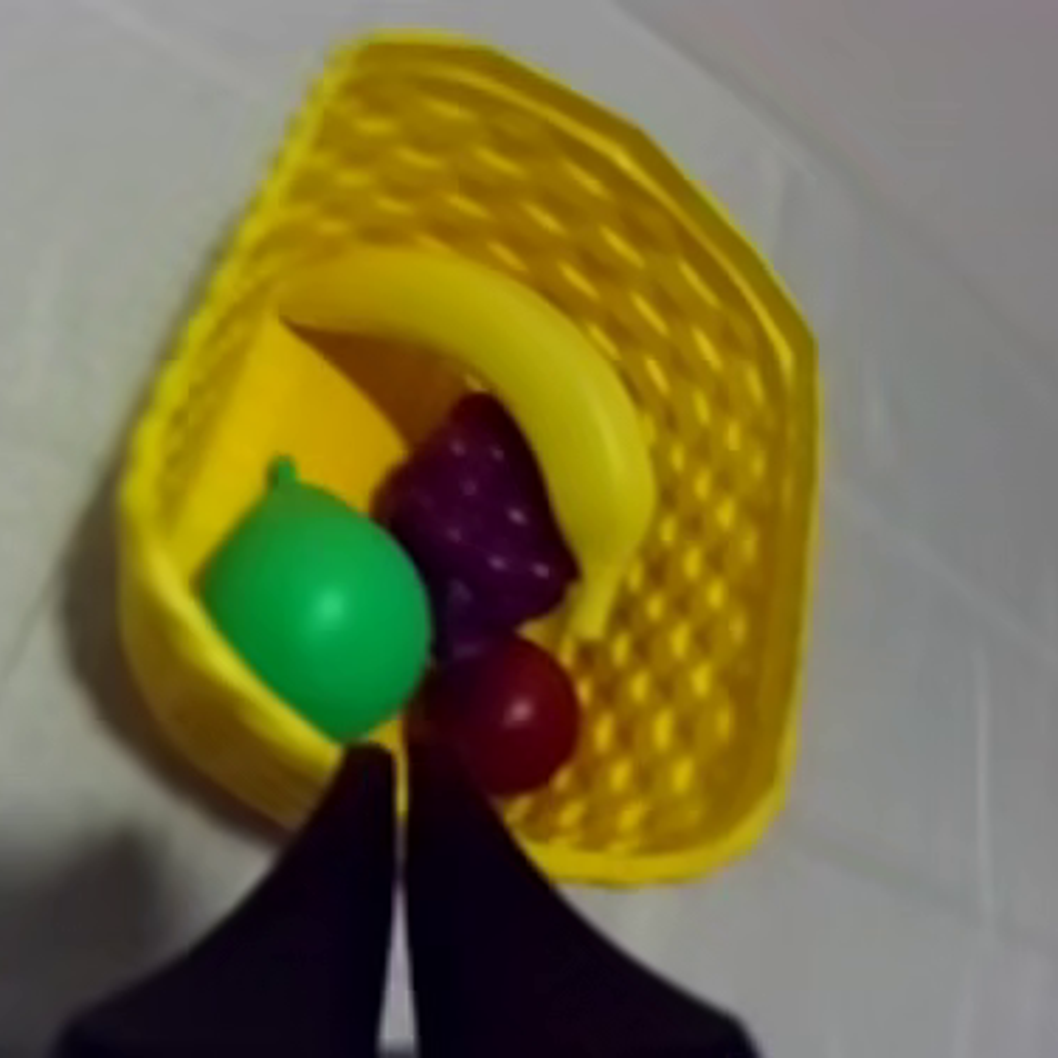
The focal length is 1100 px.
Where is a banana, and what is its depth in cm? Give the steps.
Position in the image: (403, 296)
Endpoints: (363, 252), (638, 550)
Apparent size = √((638 - 363)² + (550 - 252)²) = 405 px
Real size ≈ 12.4 cm
Distance = focal length · real size / apparent size = 1100 · 12.4 / 405 = 33.7 cm
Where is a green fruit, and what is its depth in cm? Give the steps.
Position in the image: (310, 578)
Endpoints: (228, 541), (418, 677)
Apparent size = √((418 - 228)² + (677 - 541)²) = 234 px
Real size ≈ 5.8 cm
Distance = focal length · real size / apparent size = 1100 · 5.8 / 234 = 27.3 cm
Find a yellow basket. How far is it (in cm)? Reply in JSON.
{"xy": [448, 156], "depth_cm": 32.8}
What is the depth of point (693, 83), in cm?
52.9
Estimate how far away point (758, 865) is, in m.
0.38
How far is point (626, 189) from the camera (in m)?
0.33
